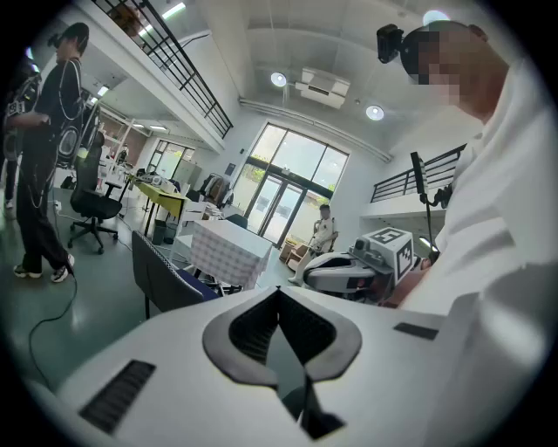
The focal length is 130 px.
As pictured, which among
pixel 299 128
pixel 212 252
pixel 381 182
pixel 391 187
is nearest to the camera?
pixel 212 252

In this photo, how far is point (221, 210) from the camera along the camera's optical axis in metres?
4.206

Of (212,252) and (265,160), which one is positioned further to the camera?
(265,160)

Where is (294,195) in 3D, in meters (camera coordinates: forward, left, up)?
(4.618, -0.547, 0.999)

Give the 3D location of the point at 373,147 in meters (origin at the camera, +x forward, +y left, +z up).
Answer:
(3.711, -3.367, 2.707)

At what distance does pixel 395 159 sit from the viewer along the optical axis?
338.8 centimetres

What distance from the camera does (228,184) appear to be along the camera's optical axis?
4259 mm

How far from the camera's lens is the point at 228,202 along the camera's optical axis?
4.225 meters

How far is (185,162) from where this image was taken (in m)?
4.254

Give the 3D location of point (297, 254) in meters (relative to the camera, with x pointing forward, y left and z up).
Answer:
(3.478, -0.508, -0.848)

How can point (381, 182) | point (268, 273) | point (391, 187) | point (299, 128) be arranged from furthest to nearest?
point (299, 128), point (381, 182), point (391, 187), point (268, 273)

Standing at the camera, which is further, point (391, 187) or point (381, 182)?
point (381, 182)

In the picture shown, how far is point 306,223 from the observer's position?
181.29 inches

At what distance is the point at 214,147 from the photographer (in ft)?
13.738

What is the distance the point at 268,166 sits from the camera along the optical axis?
4628 mm

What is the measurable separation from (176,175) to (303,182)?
495.1cm

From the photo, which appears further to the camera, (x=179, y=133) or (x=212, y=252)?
(x=179, y=133)

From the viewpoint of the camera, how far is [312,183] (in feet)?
14.891

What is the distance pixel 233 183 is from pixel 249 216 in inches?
52.57

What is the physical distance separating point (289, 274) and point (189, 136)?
6.404m

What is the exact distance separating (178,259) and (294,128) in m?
5.417

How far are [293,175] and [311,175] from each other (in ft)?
2.181

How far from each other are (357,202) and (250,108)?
549.8 centimetres
